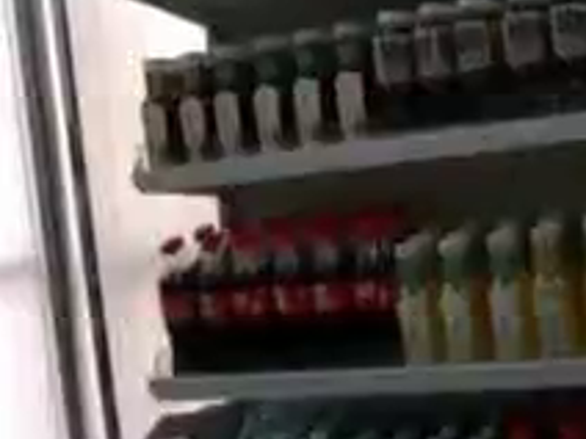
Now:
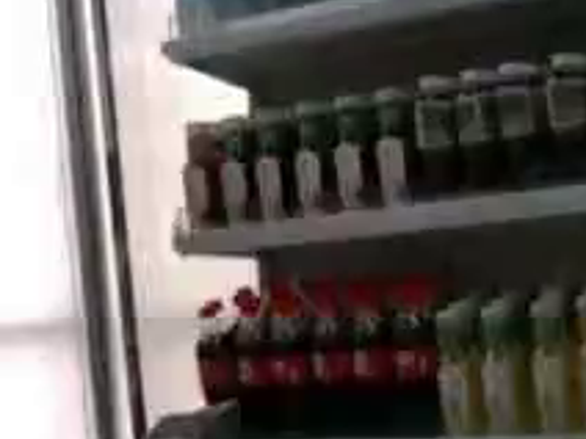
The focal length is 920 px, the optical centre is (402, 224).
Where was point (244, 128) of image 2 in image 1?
[202, 64]
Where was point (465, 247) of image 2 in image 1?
[424, 181]
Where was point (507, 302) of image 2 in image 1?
[464, 235]
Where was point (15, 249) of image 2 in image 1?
out of view
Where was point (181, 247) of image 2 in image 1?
[140, 183]
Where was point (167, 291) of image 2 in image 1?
[127, 229]
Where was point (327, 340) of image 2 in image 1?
[288, 276]
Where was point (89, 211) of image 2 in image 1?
[46, 150]
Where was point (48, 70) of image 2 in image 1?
out of view
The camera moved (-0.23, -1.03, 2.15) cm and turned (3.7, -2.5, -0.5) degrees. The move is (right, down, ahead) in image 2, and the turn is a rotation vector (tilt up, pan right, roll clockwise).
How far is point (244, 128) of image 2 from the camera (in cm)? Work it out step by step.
Same point in image 1: (202, 64)
Lens distortion: small
Without the rotation = (202, 64) rotated by (-3.7, 2.5, 0.5) degrees = (246, 124)
Parallax in y = 124 - 128 = -4 px, too small to triangulate
Depth ~ 158.6 cm
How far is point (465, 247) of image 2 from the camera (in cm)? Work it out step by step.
Same point in image 1: (424, 181)
Lens distortion: small
Without the rotation = (424, 181) rotated by (-3.7, 2.5, 0.5) degrees = (464, 241)
Parallax in y = 241 - 247 = -6 px, too small to triangulate
Depth ~ 172.0 cm
